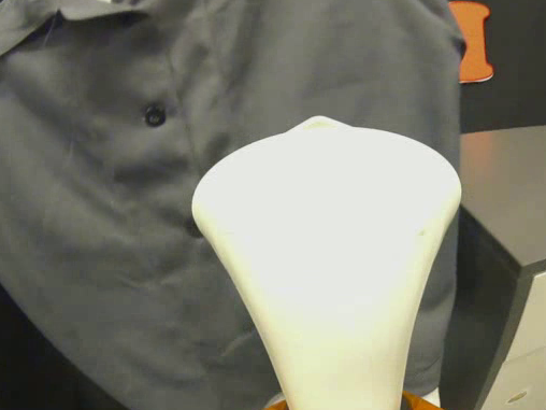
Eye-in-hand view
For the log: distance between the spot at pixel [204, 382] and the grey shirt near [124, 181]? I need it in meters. ~0.226 meters
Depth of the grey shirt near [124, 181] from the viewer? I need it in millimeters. ~245 millimeters
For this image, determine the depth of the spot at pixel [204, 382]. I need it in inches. ~11.9 inches
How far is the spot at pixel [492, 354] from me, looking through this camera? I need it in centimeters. ~26.2 centimeters
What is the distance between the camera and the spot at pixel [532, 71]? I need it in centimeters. ~85.1 centimeters
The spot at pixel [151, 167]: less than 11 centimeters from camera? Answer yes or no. No
